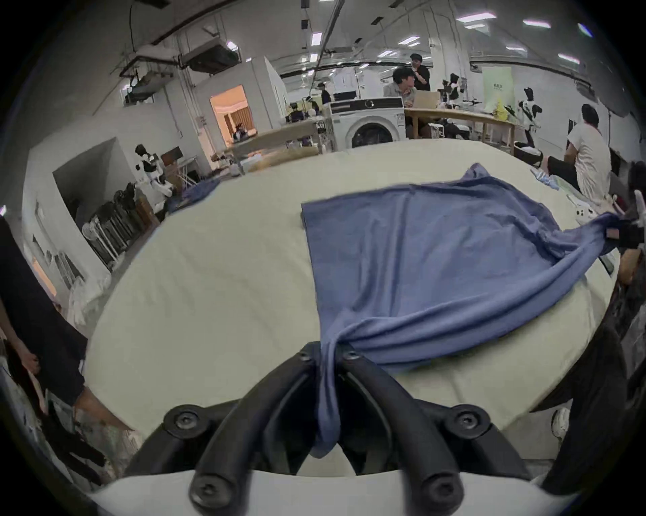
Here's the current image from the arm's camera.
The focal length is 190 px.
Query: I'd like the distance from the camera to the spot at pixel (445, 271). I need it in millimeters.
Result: 251 mm
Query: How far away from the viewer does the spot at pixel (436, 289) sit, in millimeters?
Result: 226 mm
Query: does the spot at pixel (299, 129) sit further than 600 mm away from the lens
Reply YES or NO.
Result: YES
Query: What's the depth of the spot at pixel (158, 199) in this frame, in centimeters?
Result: 259.2 cm
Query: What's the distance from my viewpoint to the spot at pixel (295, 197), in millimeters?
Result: 555 mm
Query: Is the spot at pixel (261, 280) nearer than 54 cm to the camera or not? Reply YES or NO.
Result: YES
